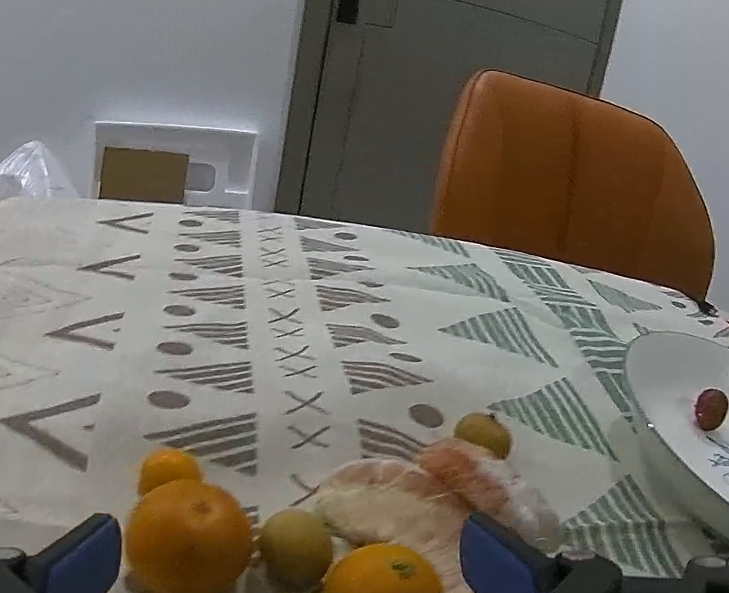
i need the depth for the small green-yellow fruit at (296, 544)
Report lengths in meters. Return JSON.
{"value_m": 0.187}
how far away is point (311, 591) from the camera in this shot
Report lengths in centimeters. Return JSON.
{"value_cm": 19.0}
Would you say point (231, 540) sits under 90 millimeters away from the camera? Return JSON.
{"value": false}
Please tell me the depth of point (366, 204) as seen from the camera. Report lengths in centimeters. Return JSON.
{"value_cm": 171.1}
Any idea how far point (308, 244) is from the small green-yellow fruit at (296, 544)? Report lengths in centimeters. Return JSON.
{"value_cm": 29.8}
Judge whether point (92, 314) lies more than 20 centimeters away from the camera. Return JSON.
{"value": true}
